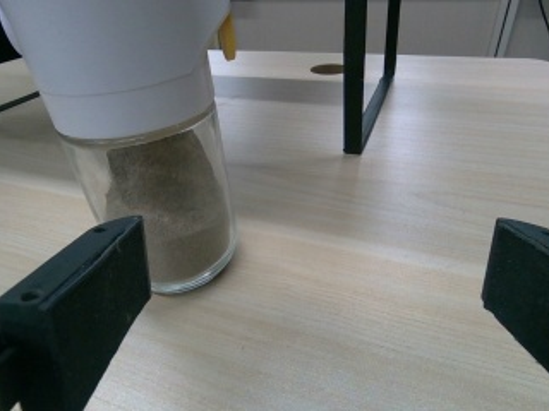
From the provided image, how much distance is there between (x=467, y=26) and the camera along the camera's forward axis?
1.237 meters

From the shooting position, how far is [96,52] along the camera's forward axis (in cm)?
10.6

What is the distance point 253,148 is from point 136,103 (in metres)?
0.164

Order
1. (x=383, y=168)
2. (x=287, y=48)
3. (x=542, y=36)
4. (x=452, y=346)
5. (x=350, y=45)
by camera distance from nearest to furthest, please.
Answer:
(x=452, y=346)
(x=350, y=45)
(x=383, y=168)
(x=542, y=36)
(x=287, y=48)

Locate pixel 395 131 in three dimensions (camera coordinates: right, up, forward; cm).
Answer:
(9.4, 5.8, 28.8)

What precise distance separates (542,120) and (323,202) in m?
0.203

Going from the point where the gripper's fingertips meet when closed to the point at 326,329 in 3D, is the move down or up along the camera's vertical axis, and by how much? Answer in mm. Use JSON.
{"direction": "down", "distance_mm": 42}

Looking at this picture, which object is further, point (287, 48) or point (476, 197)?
point (287, 48)

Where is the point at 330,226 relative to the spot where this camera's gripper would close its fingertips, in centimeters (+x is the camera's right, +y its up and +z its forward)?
(1.9, -0.5, 8.6)

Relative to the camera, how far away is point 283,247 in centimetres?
18.7

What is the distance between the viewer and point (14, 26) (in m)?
0.107

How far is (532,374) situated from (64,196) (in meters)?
0.261

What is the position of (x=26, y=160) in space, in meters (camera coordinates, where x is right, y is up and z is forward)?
(-0.191, 0.035, 0.288)

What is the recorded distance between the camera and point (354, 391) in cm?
12.6

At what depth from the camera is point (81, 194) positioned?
24.2 centimetres

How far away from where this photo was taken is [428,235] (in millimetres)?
187

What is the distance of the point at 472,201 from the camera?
20.8 centimetres

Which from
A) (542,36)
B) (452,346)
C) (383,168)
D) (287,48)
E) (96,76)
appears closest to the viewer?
(96,76)

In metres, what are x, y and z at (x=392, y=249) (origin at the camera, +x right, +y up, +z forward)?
(0.057, -0.021, 0.181)

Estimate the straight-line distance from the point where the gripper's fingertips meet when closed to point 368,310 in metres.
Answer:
0.061

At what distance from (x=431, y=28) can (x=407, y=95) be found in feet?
3.783

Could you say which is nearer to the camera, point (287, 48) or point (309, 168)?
point (309, 168)

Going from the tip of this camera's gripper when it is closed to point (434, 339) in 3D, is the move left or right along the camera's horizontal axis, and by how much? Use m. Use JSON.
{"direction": "right", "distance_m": 0.050}

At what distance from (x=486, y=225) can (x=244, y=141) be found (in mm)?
177

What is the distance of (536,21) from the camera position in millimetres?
1184

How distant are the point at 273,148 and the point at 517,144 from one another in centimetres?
17.1

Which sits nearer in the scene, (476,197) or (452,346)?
(452,346)
